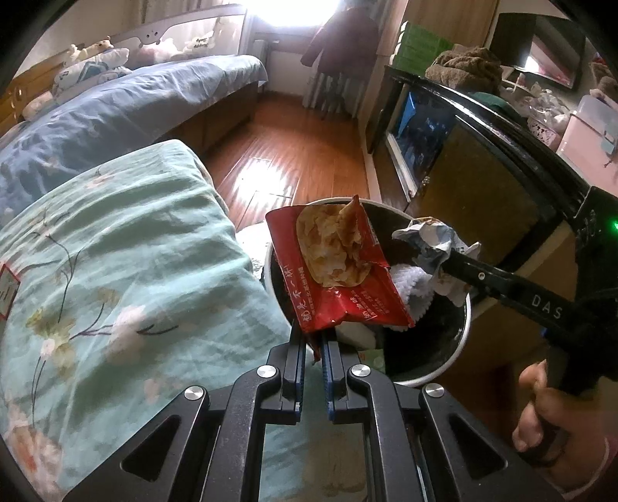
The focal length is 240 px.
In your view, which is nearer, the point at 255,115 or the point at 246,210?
the point at 246,210

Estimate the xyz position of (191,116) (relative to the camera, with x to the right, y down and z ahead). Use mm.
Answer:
(-466, -572, 702)

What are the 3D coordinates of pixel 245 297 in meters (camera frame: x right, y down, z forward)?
(-0.041, 0.020, 0.142)

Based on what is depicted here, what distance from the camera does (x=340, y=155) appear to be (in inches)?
53.05

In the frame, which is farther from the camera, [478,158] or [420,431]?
[478,158]

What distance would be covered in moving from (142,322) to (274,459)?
0.348 feet

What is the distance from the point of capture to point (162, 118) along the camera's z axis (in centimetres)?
53.3

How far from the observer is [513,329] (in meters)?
0.323

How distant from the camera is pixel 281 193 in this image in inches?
39.41

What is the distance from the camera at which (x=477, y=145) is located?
1.044 ft

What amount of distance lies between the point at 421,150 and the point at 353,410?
0.766 m

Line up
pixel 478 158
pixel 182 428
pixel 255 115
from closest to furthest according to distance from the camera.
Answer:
1. pixel 182 428
2. pixel 478 158
3. pixel 255 115

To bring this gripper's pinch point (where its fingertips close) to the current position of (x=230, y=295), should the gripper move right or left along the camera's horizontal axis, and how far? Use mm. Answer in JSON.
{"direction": "left", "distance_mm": 50}

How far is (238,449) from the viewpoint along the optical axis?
4.4 cm

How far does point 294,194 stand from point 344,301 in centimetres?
96.9

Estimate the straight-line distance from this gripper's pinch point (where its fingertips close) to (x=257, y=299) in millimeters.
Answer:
39

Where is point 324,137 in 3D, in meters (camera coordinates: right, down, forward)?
(0.079, -0.877, 1.478)

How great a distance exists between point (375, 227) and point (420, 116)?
26.56 inches

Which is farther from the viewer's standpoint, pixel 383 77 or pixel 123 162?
pixel 383 77

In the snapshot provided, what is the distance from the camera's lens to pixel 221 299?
5.36 inches

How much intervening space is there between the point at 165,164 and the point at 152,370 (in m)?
0.211

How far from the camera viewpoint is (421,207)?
21.10 inches

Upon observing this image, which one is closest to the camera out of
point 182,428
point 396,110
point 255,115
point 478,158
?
point 182,428

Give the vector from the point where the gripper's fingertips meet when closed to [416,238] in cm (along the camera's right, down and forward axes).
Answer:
(7.6, -5.4, 3.1)

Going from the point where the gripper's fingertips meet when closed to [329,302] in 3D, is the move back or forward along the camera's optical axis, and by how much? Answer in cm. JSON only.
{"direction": "back", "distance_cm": 2.8}

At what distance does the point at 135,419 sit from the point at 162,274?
0.316 ft

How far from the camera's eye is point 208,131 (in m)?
0.930
